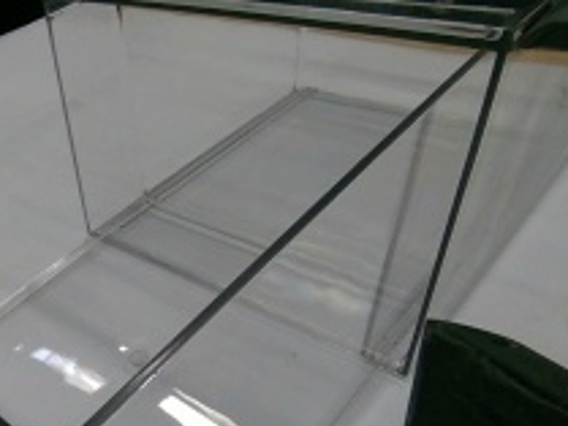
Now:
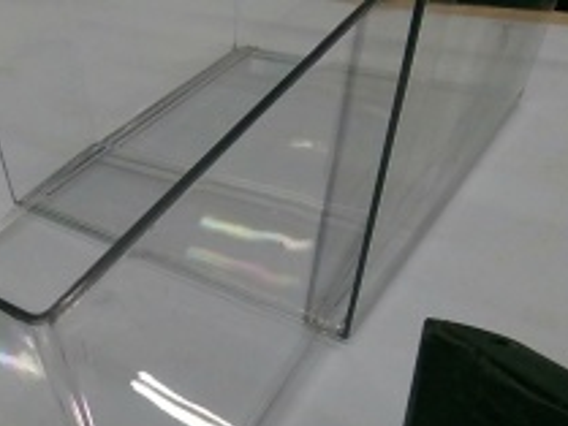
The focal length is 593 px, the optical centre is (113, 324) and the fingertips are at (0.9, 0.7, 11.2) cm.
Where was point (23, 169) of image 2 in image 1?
[98, 200]
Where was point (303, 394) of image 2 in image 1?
[359, 423]
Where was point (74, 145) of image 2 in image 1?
[145, 181]
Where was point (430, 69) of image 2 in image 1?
[497, 117]
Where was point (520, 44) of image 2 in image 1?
out of view
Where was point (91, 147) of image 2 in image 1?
[161, 184]
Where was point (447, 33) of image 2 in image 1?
[514, 81]
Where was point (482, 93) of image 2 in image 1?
[544, 140]
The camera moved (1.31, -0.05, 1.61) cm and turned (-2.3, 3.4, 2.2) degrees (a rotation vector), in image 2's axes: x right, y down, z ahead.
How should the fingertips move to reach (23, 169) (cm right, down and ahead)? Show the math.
Match in image 1: (98, 200)
Lens distortion: small
Without the rotation = (98, 200) rotated by (2.3, -3.4, -2.2) degrees = (57, 176)
Disparity in x = 57 - 23 = 34 px
Pixels from centre = 57 - 113 = -56 px
Depth = (focal length · move right - pixels from centre · move ahead) / disparity = (593 · 1.31 - (-56) · 1.61) / 34 = (776.83 - (-90.16)) / 34 = 866.99 / 34 = 25.5 cm
Right of the camera = (x - centre x) · depth / focal length = (23 - 113) · 25.5 / 593 = -3.9 cm
Down from the camera = (y - centre y) · depth / focal length = (169 - 324) · 25.5 / 593 = -6.7 cm
From the fingertips = (right, down, depth) - fingertips = (-3.9, -6.7, 25.5) - (0.9, 0.7, 11.2) = (-4.8, -7.4, 14.3) cm
Between the fingers? no
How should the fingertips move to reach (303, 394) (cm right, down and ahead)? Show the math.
Match in image 1: (359, 423)
Lens distortion: small, but the point shifts too little to triangulate reliably
Depth by eye ≈ 17.8 cm
Right of the camera = (x - centre x) · depth / focal length = (303 - 113) · 17.8 / 593 = 5.7 cm
Down from the camera = (y - centre y) · depth / focal length = (394 - 324) · 17.8 / 593 = 2.1 cm
From the fingertips = (right, down, depth) - fingertips = (5.7, 2.1, 17.8) - (0.9, 0.7, 11.2) = (4.8, 1.4, 6.6) cm
Between the fingers? no
